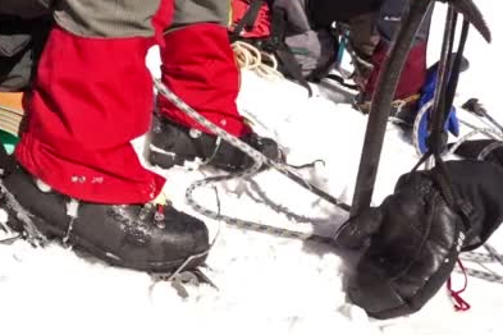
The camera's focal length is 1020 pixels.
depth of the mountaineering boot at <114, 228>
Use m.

Close to 1.53 m.

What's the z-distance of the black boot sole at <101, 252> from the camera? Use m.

Depth: 1.54 m.

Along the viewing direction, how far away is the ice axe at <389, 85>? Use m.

Maybe 1.49 m.

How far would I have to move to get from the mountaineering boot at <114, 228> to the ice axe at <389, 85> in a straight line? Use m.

Around 0.46 m, point to point.

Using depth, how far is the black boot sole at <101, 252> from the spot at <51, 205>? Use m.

I'd say 0.10 m.

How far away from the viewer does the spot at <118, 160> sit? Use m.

It's 1.52 m away.

